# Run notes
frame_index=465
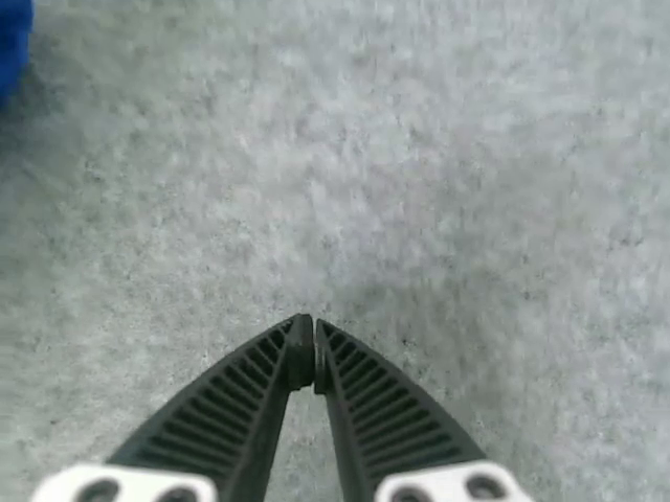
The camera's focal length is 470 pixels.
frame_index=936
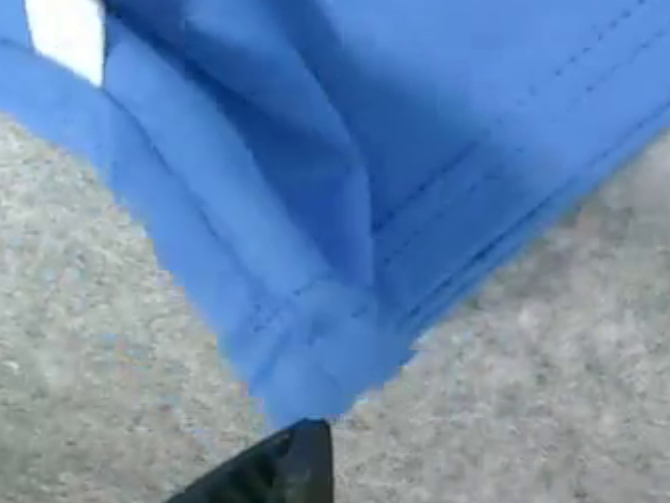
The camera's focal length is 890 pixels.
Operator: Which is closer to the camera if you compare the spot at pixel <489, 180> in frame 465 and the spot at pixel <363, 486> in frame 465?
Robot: the spot at pixel <363, 486> in frame 465
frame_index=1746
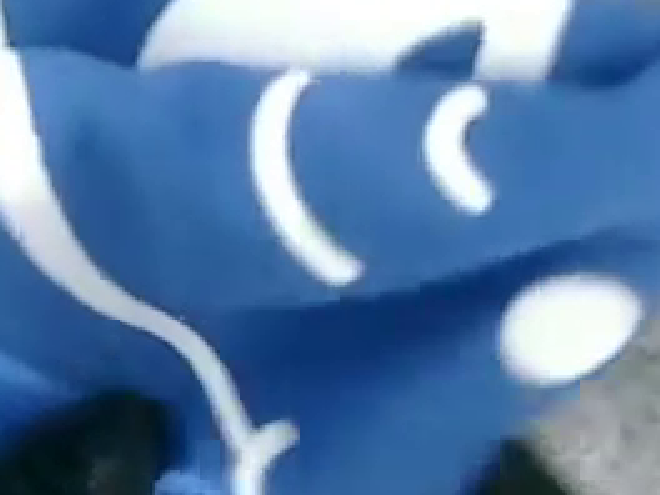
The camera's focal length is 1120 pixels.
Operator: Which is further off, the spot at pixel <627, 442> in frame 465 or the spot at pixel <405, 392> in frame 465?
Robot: the spot at pixel <627, 442> in frame 465
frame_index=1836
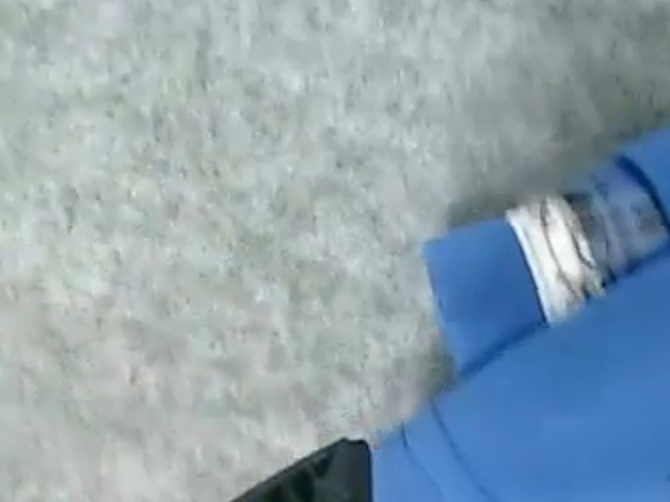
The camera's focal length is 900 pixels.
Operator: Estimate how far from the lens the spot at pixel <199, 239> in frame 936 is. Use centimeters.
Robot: 18.5 centimeters
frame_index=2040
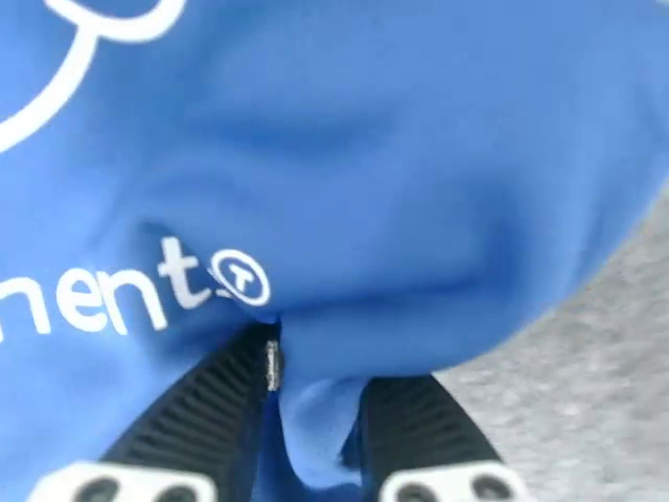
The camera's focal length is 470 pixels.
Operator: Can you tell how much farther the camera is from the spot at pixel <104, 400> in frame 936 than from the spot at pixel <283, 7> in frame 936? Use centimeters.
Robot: 5.1 centimeters
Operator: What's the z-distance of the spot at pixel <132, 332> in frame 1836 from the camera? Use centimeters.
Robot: 18.4 centimeters
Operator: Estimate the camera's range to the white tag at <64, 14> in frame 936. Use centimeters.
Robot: 17.0 centimeters
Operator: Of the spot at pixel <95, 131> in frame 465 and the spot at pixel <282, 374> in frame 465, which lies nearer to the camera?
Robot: the spot at pixel <282, 374> in frame 465
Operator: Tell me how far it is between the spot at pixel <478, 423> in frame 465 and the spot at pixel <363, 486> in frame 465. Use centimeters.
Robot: 11.9 centimeters
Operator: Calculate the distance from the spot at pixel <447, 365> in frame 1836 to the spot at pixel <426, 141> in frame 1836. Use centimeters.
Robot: 4.4 centimeters
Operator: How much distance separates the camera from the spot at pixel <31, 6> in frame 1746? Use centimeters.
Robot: 9.1 centimeters
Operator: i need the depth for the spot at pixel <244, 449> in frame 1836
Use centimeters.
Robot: 18.6 centimeters
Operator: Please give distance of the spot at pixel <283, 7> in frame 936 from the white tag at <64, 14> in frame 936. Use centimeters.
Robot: 4.0 centimeters
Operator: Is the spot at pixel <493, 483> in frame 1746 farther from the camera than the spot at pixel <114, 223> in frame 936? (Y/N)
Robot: N
